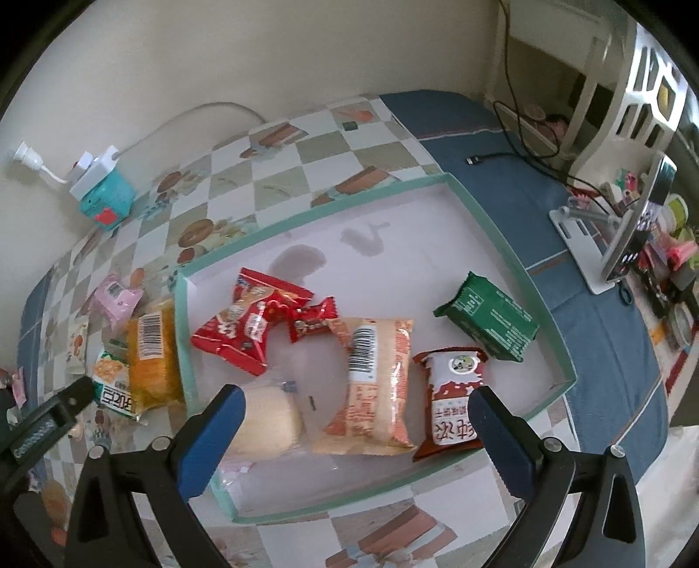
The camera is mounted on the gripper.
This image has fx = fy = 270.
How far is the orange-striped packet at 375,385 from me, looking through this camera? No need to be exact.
About 158 mm.
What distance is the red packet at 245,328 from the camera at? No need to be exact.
About 180 mm.
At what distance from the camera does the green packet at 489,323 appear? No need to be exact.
About 179 mm.
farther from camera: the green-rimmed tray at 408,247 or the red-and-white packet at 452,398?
The green-rimmed tray.
